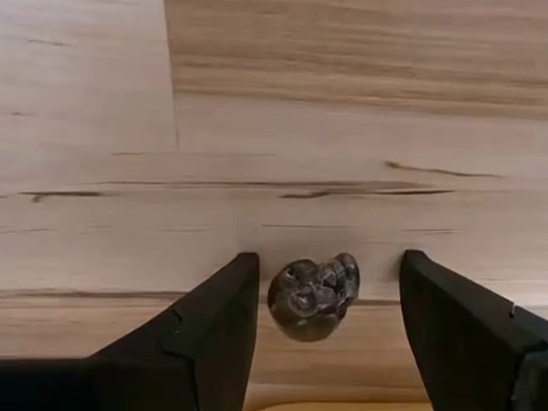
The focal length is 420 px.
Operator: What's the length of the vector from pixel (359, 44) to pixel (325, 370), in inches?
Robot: 4 in
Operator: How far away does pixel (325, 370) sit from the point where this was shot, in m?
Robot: 0.13 m
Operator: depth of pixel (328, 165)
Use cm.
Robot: 9 cm
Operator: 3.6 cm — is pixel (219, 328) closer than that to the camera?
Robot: no
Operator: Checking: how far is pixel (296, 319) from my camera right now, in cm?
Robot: 10 cm
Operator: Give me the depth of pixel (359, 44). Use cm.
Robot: 7 cm
